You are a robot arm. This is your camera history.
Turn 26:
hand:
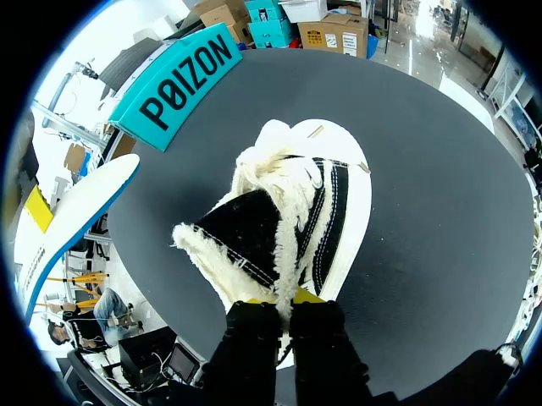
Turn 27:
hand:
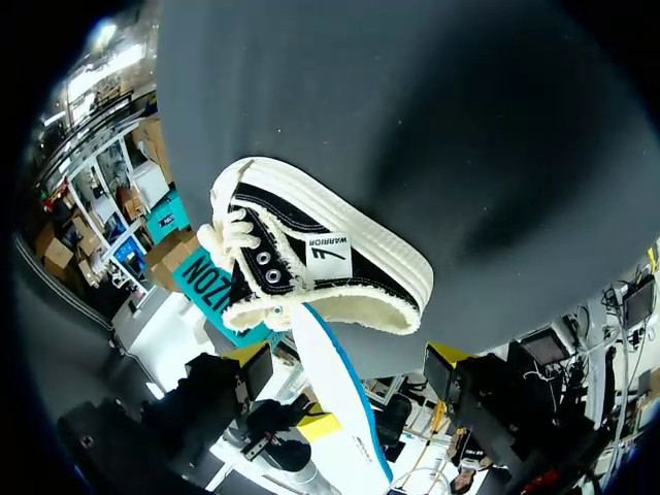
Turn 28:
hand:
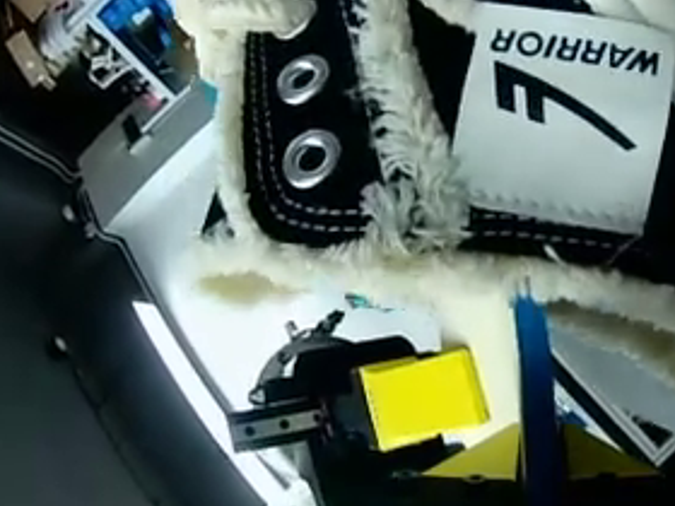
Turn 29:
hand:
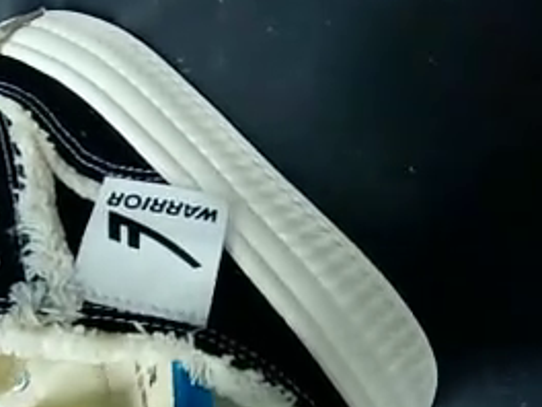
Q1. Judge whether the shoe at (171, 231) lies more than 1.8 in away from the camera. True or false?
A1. True.

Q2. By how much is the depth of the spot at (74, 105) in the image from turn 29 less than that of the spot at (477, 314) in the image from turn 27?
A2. 2.2 in.

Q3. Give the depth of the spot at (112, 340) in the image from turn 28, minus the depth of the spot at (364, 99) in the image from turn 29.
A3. 106.8 in.

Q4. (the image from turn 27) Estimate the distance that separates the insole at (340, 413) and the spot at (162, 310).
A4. 143.9 in.

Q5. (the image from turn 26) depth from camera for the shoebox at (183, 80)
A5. 10.2 in.

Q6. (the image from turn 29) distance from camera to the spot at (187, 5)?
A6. 5.1 in.

